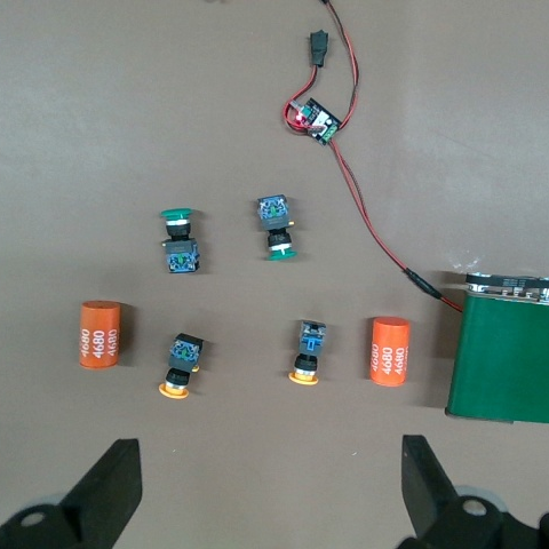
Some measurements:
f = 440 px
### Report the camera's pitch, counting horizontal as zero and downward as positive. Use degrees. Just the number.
81

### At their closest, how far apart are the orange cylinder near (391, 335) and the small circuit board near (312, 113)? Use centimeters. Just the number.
22.4

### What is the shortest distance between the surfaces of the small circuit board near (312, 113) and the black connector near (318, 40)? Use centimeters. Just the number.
3.7

